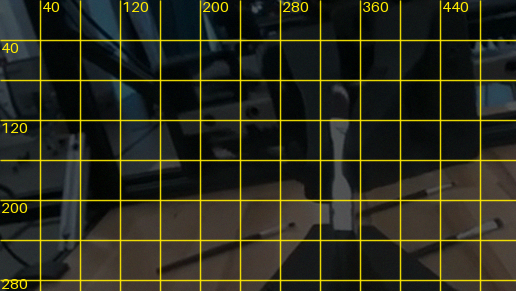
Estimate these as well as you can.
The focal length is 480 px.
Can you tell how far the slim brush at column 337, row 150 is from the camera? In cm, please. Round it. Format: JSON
{"value_cm": 13}
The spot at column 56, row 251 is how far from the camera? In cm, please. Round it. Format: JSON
{"value_cm": 56}
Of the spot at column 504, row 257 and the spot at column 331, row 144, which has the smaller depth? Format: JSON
{"value": "spot at column 331, row 144"}
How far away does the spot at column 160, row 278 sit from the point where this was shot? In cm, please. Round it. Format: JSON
{"value_cm": 45}
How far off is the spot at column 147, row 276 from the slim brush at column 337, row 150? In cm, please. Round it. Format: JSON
{"value_cm": 37}
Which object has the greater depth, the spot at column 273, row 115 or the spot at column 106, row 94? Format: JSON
{"value": "spot at column 106, row 94"}
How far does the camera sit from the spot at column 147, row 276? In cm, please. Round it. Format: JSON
{"value_cm": 45}
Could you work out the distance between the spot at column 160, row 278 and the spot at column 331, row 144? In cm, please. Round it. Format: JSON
{"value_cm": 35}
